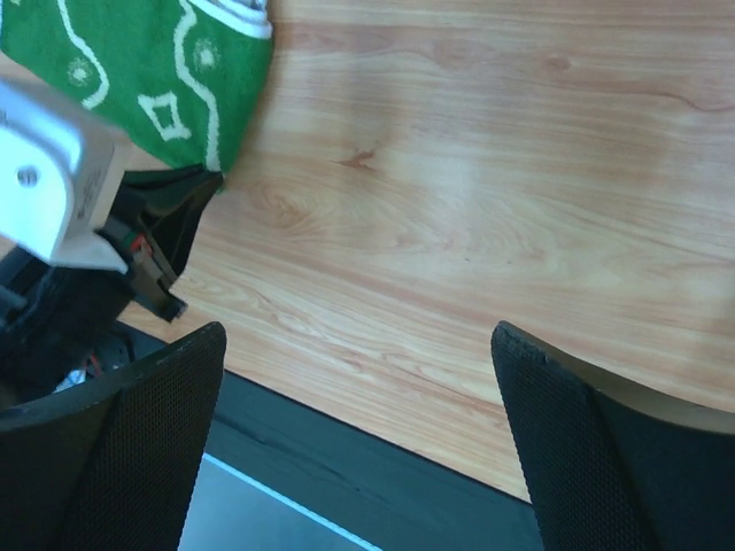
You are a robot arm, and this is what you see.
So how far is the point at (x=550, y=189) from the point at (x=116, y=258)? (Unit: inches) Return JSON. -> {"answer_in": 7.8}
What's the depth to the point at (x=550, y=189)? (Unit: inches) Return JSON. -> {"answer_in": 8.4}
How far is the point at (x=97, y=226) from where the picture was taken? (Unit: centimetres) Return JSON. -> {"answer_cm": 16.5}
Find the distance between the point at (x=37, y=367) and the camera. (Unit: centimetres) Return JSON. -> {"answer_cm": 19.3}
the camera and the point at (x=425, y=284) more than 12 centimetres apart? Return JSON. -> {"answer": true}
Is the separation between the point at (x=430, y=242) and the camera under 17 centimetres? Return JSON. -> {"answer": false}
